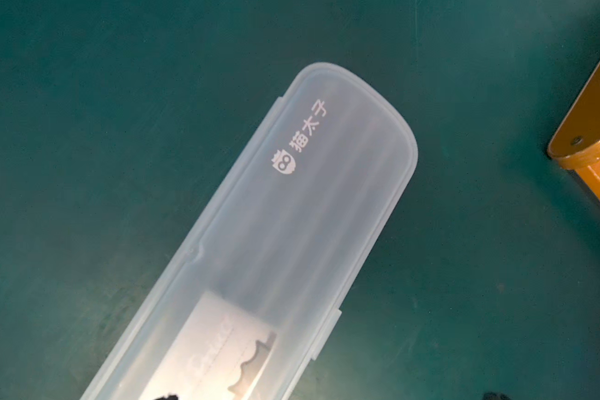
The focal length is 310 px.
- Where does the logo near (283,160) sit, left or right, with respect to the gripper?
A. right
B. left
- B
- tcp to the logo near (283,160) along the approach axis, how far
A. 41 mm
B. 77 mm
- B
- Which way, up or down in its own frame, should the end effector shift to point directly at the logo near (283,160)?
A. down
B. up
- B
